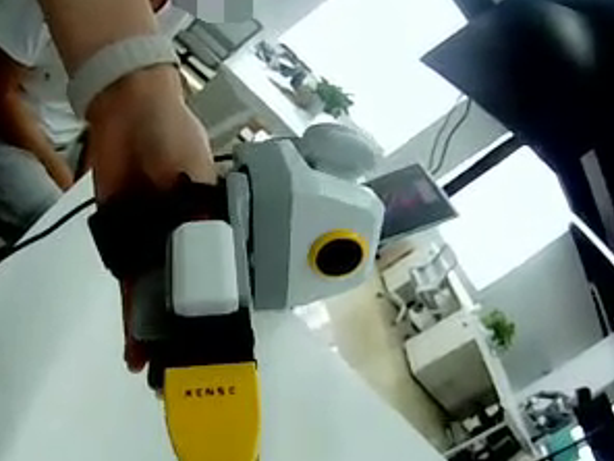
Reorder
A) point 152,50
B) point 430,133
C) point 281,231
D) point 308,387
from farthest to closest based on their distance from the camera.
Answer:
1. point 430,133
2. point 308,387
3. point 152,50
4. point 281,231

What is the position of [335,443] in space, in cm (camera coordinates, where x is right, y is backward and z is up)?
(5.4, -64.1, -33.2)

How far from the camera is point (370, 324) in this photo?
3.579 metres

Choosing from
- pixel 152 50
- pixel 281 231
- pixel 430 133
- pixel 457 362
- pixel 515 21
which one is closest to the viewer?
pixel 281 231

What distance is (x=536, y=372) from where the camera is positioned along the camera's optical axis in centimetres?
497.5

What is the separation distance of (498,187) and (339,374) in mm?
4436

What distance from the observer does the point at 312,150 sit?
0.209 metres

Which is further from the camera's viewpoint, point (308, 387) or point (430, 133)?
point (430, 133)

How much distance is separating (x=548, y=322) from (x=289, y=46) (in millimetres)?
4291

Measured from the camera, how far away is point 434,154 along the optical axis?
4.354m

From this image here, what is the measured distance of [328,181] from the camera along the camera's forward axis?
0.192 metres

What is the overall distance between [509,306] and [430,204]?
4741 mm

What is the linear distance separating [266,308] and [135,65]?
5.84 inches

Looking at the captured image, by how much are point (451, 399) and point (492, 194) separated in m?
2.259

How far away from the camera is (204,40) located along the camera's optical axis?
314.6 centimetres

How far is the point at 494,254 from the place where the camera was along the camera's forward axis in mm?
4905

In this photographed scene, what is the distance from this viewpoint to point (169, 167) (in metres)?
0.194

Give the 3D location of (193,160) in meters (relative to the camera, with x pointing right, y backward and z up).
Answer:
(-0.051, -0.199, 0.033)

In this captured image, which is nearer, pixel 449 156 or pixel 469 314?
pixel 469 314

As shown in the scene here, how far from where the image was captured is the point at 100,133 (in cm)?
21.1

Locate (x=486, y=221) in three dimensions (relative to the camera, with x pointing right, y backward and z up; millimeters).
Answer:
(2054, -4769, 182)

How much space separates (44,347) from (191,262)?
0.298 metres

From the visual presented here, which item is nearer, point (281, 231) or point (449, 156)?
point (281, 231)
